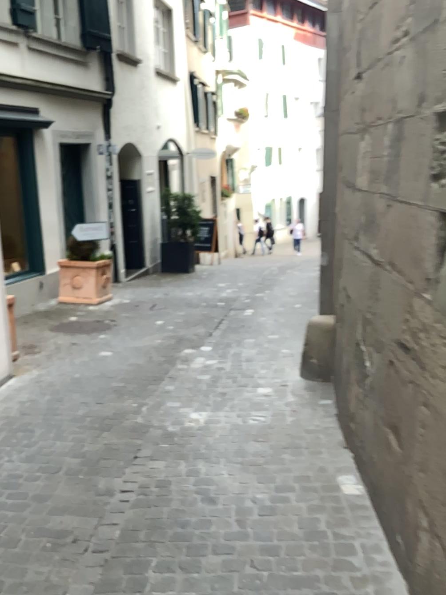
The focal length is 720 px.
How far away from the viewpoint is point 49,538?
10.0 ft

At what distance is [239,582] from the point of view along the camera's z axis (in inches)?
106

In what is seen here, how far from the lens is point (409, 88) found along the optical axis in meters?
2.52

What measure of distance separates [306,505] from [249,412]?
4.79 ft

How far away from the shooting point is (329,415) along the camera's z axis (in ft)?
15.1

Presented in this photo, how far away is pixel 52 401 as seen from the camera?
495cm

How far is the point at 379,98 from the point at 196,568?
6.80 ft

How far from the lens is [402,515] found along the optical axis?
266 cm

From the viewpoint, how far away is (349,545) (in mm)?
2921

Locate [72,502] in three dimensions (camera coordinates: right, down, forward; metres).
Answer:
(-0.71, 0.97, 3.39)

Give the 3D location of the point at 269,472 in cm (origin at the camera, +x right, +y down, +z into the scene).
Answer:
(24, 89, 367)

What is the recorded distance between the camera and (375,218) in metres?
3.18

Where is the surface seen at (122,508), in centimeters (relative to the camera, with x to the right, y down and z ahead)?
(-47, 98, 331)

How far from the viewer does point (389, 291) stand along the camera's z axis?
117 inches
